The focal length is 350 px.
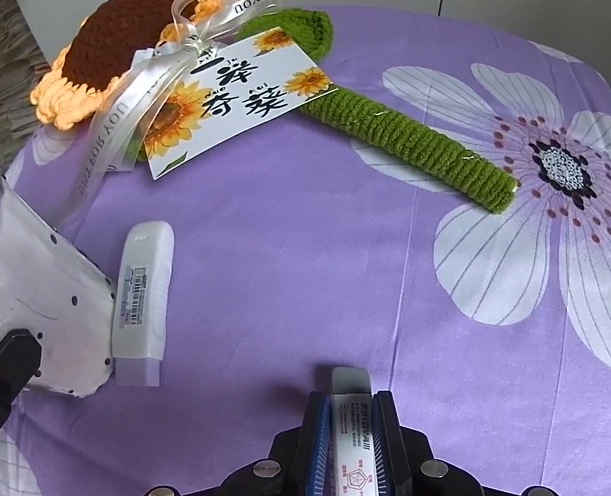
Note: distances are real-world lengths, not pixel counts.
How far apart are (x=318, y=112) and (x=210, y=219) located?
0.272 feet

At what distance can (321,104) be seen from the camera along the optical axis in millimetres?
186

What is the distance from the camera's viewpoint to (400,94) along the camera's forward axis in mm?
217

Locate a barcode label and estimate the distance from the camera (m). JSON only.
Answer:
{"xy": [134, 296], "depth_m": 0.143}

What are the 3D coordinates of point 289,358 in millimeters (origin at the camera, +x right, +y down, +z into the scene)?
(-7, 45, 138)

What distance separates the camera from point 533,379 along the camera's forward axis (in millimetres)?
120

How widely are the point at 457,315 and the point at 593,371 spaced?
3.02 inches

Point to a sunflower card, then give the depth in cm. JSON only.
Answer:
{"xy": [237, 99], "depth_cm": 18.6}

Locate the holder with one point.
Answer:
(15,298)

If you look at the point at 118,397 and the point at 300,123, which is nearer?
the point at 118,397

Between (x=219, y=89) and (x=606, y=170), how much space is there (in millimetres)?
259

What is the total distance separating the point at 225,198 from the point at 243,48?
0.110 meters

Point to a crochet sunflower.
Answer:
(112, 42)

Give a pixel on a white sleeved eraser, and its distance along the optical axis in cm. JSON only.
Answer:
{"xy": [354, 451], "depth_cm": 10.7}

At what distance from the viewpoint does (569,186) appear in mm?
170

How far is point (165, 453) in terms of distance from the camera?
0.401 feet

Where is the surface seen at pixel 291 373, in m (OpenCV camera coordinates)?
(-0.006, 0.050, 0.135)

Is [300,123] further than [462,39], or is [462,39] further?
[462,39]

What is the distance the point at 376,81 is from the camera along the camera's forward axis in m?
0.226

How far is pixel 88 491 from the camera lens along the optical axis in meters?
0.114

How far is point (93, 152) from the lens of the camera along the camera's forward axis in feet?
0.585

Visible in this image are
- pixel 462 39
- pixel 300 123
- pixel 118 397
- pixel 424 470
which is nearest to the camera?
pixel 424 470
